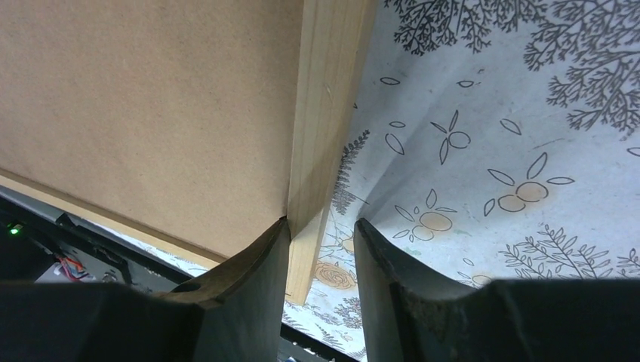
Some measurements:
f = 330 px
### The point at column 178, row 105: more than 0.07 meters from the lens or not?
Yes.

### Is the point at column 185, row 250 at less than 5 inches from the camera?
No.

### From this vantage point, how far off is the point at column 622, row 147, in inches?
Around 3.5 inches.

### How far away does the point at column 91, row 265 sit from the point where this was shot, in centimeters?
Approximately 32.8 centimeters.

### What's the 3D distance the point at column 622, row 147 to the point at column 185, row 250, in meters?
That's roughly 0.215 meters.

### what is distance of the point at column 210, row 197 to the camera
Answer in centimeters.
It's roughly 16.1 centimeters from the lens.

